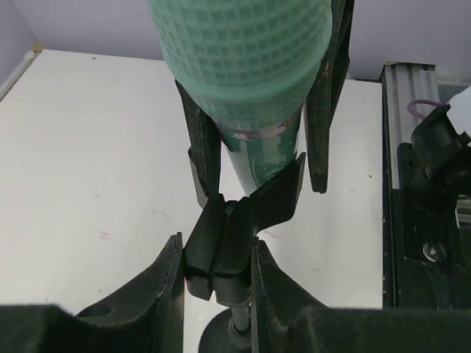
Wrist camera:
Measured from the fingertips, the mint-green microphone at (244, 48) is 0.089 m away.
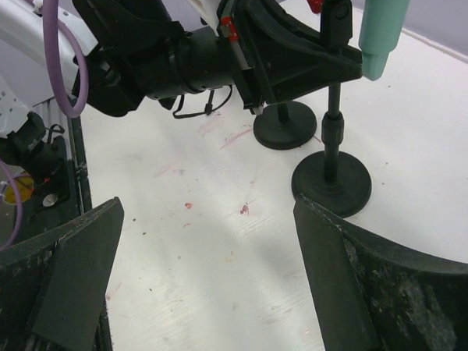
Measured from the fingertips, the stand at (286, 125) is 0.405 m away.
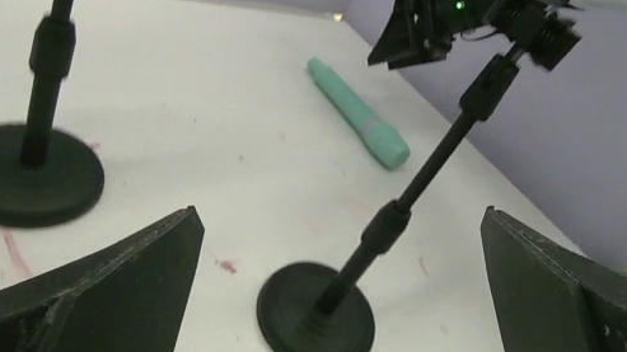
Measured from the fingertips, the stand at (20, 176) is 0.349 m away.
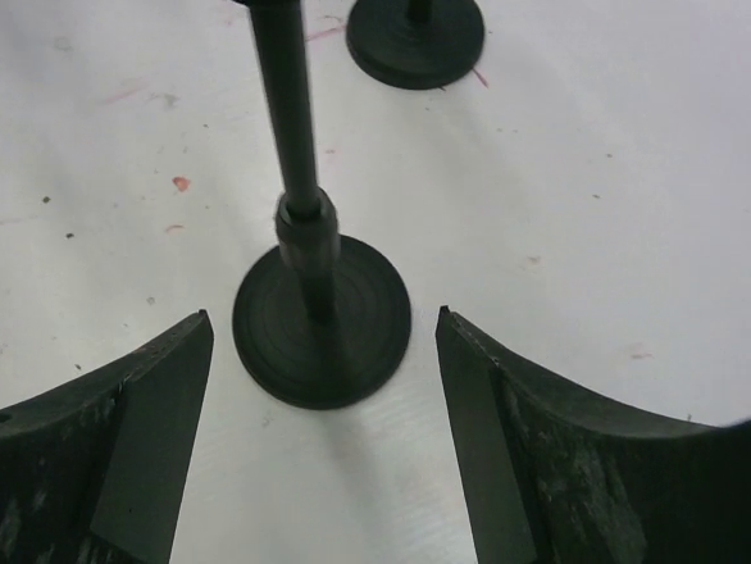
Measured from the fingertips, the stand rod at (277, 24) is 0.084 m away.
